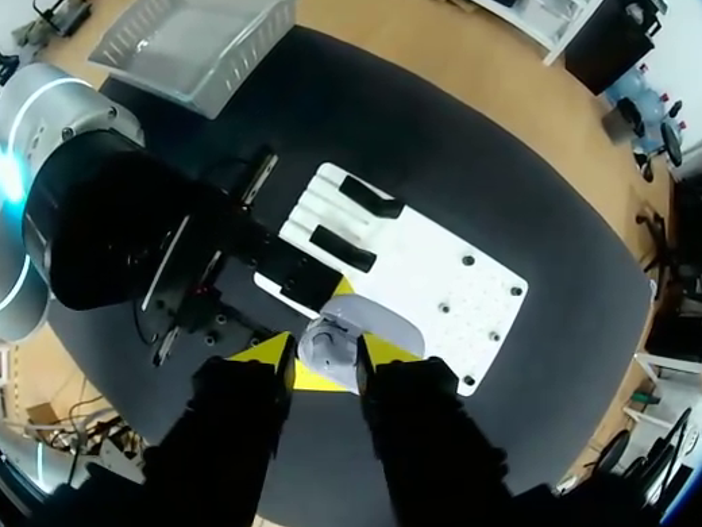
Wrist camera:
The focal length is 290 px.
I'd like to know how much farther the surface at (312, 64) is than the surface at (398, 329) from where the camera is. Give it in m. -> 0.202
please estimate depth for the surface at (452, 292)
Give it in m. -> 0.311
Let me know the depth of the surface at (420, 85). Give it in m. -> 0.326
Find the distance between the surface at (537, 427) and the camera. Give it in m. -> 0.317
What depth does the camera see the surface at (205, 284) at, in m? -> 0.131
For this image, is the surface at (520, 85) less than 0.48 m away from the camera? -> No
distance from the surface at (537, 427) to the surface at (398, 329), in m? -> 0.409
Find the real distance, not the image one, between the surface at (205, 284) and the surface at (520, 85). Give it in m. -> 1.732
